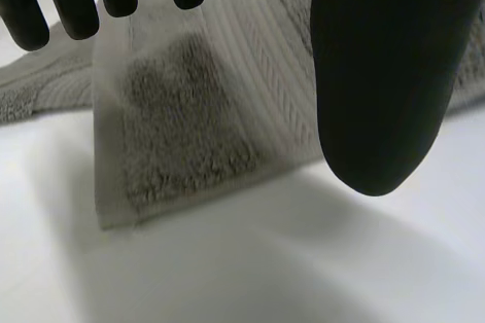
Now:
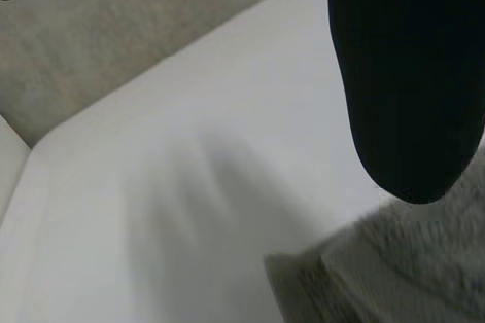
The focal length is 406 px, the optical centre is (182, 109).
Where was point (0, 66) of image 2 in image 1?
out of view
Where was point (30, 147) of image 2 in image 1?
out of view
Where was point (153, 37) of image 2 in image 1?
out of view
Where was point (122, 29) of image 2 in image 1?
out of view
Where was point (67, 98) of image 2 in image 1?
out of view
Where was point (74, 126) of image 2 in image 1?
out of view
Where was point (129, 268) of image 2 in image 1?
out of view
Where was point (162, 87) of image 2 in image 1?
out of view
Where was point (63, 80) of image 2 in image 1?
out of view
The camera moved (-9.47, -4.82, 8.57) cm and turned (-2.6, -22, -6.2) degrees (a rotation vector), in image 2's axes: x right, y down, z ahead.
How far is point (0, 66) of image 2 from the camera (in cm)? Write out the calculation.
Match in image 1: out of view, so can't triangulate
Estimated depth ≈ 56.1 cm
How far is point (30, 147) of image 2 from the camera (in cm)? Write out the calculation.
Match in image 1: out of view, so can't triangulate
Estimated depth ≈ 61.0 cm
